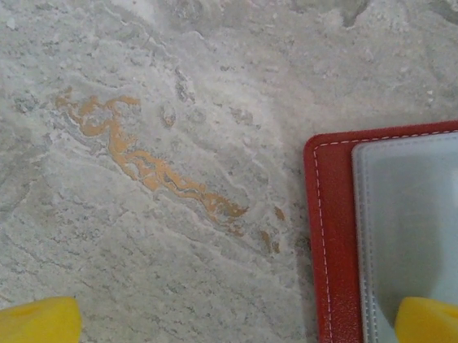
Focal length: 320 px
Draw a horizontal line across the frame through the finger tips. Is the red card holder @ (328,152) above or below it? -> Above
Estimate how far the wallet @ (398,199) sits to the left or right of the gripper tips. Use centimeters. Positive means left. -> -4.8
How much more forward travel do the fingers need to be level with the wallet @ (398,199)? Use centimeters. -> 1.8
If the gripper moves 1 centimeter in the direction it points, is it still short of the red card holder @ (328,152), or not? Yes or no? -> Yes
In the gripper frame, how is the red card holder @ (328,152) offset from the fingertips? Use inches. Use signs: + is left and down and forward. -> [-1.1, -1.6, 1.0]
